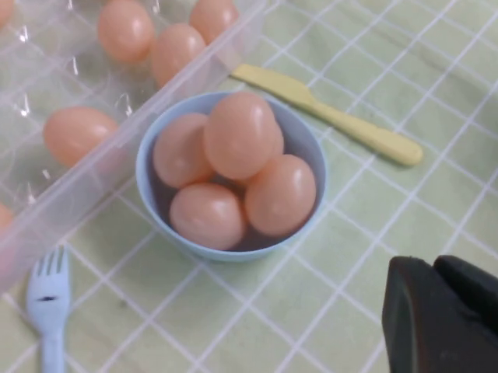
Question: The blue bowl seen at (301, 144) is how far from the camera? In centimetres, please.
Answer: I'd estimate 31.6 centimetres.

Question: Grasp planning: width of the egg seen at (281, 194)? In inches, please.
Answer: About 2.0 inches.

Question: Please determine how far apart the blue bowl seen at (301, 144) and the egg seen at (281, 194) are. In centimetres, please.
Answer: 5.1 centimetres

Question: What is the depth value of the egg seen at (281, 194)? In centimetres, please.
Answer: Close to 28.0 centimetres.

